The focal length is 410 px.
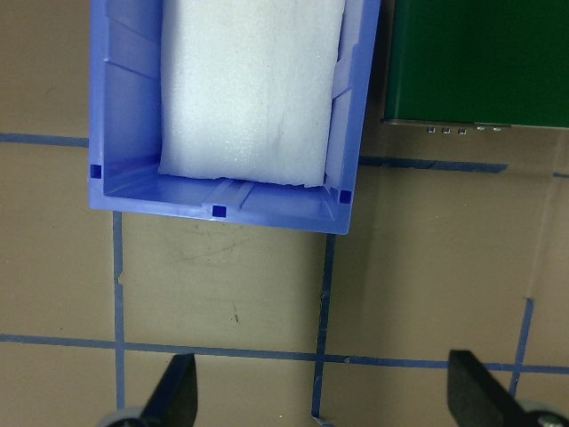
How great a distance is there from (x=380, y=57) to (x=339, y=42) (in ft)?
0.183

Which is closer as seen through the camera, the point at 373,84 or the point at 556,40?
the point at 556,40

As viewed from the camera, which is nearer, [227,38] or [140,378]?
[227,38]

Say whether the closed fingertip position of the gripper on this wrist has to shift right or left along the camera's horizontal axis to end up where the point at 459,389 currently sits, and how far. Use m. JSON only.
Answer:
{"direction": "right", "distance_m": 0.044}

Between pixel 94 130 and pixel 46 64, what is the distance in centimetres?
18.4

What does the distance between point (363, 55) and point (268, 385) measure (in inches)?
15.39

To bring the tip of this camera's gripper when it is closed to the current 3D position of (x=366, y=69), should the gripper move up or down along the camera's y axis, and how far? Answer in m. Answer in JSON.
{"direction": "up", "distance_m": 0.161}

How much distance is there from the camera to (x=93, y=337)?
1.602 feet

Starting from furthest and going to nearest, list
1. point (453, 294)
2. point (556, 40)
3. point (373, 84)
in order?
point (453, 294) > point (373, 84) > point (556, 40)

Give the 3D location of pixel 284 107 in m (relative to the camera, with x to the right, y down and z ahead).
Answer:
(-0.003, -0.105, 0.401)

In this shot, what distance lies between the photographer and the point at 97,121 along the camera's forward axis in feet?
0.998

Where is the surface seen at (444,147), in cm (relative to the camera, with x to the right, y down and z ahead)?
(17.0, -7.3, 44.2)

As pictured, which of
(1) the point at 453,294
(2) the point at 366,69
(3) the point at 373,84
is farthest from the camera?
(1) the point at 453,294

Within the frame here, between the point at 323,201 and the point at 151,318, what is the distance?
255mm

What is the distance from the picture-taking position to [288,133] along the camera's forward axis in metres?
0.407

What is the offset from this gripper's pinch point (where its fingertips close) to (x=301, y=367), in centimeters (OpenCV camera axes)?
(0.6, 12.7, 33.7)

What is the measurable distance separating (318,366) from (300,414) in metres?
0.070

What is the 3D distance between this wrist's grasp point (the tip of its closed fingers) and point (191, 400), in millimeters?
49

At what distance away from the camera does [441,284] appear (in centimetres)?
47.5

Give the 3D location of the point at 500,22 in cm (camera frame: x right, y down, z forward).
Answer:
(18.2, -16.4, 35.0)

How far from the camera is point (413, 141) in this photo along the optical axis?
1.447 feet

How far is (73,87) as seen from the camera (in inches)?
16.90

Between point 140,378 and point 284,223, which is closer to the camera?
point 284,223

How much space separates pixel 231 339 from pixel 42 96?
0.337 meters

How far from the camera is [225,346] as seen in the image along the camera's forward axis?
0.491 m

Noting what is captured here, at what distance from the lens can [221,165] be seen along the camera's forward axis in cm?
41.3

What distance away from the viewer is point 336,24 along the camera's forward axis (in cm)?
38.7
